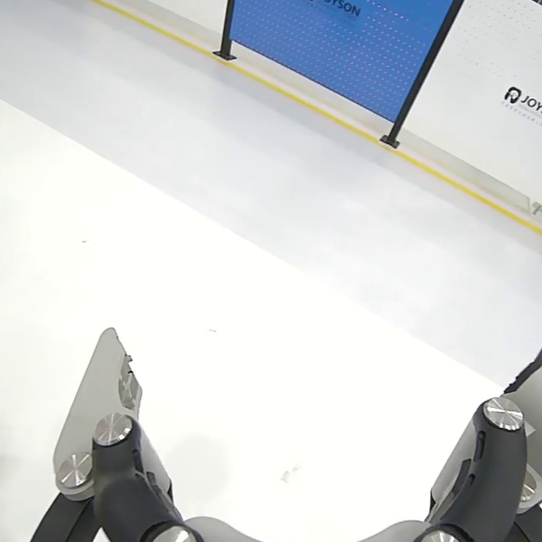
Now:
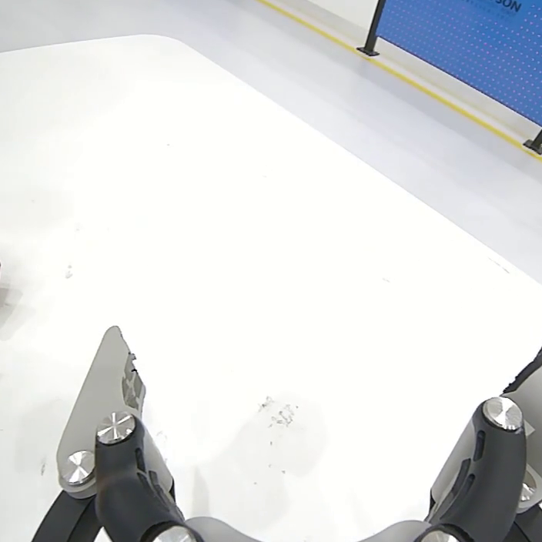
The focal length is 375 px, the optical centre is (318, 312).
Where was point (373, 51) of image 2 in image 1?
[229, 55]
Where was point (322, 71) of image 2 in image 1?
[175, 78]
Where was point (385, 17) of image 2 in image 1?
[236, 21]
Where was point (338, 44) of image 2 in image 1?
[192, 48]
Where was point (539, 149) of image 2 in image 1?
[394, 143]
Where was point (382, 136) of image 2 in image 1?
[245, 143]
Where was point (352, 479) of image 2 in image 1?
hidden
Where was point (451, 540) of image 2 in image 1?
on the gripper
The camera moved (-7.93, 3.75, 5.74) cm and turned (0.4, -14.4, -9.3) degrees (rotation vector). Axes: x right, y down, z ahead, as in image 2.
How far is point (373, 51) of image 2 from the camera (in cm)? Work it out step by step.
Same point in image 1: (229, 55)
Lens distortion: too large to triangulate
Estimated depth ≈ 273.2 cm
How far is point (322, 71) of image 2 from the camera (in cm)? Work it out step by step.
Same point in image 1: (175, 78)
Lens distortion: too large to triangulate
Estimated depth ≈ 234.4 cm
